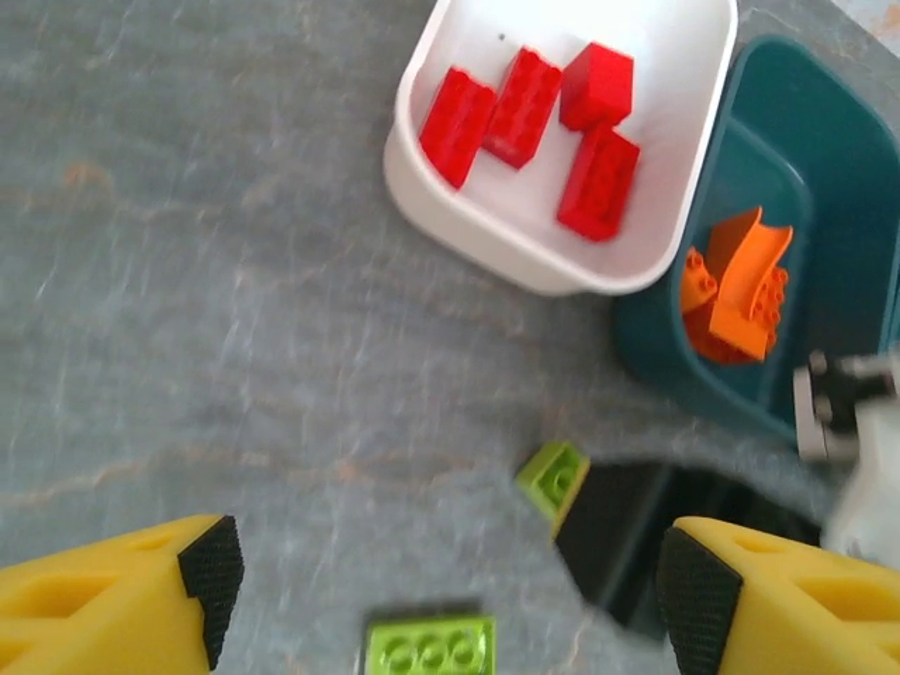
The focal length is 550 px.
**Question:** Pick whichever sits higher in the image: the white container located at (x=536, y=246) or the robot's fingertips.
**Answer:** The white container located at (x=536, y=246) is higher in the image.

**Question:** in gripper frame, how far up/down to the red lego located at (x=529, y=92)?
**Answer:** Go 62 mm up.

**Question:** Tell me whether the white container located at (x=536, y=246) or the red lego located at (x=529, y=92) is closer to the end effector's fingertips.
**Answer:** Should be the white container.

